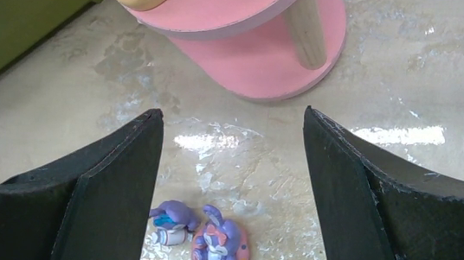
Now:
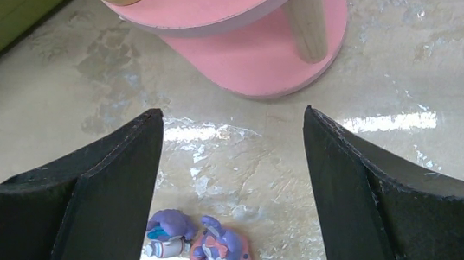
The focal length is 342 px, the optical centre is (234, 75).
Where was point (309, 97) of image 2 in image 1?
[308, 101]
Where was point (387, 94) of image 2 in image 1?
[381, 101]
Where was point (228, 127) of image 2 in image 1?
[232, 127]
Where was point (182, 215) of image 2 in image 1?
[186, 207]
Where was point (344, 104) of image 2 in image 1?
[340, 108]
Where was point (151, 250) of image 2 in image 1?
[156, 237]
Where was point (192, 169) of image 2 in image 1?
[197, 165]
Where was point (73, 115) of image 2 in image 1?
[89, 112]
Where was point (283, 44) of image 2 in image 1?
[285, 51]
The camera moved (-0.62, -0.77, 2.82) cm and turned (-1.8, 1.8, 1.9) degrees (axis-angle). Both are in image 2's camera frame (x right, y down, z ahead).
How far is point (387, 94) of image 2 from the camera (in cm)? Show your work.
In image 1: (381, 101)
Lens distortion: small
With the camera's turn undone = (381, 101) rotated by (1.8, -1.8, -1.9) degrees = (369, 85)
Parallax in x = 369 - 387 = -18 px
Pixels from centre = 369 - 234 = 135 px
Depth = (focal length × move right - pixels from centre × move ahead) / parallax = (342 × (-0.62) - 135 × 2.82) / (-18) = (-212.04 - 380.7) / (-18) = -592.74 / (-18) = 32.9 cm
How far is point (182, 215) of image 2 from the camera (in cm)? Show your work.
In image 1: (186, 207)
Lens distortion: small
With the camera's turn undone = (186, 207) rotated by (1.8, -1.8, -1.9) degrees = (180, 197)
Parallax in y = 197 - 215 = -18 px
Pixels from centre = 197 - 75 = 122 px
Depth = (focal length × move down - pixels from centre × move ahead) / parallax = (342 × (-0.77) - 122 × 2.82) / (-18) = (-263.34 - 344.04) / (-18) = -607.38 / (-18) = 33.7 cm
